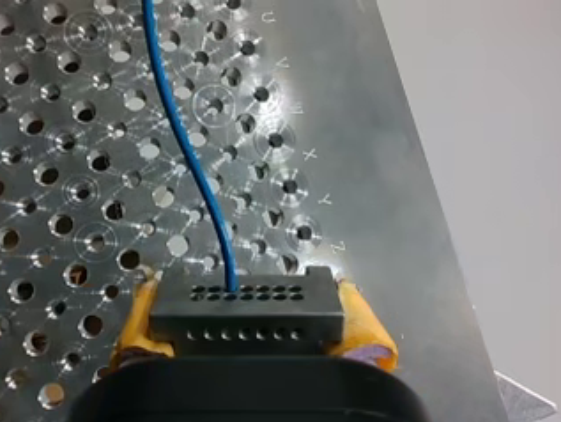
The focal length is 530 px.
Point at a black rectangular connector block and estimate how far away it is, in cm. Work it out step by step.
Location: (278, 318)
Opposite edges: (153, 310), (340, 310)
Size in pixels = 340 - 153 = 187 px
True size: about 3.9 cm
Depth = focal length * true size / size in pixels = 530 * 3.9 / 187 = 11.1 cm
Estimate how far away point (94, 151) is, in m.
0.207
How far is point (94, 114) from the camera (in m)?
0.210
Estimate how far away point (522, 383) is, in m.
0.243
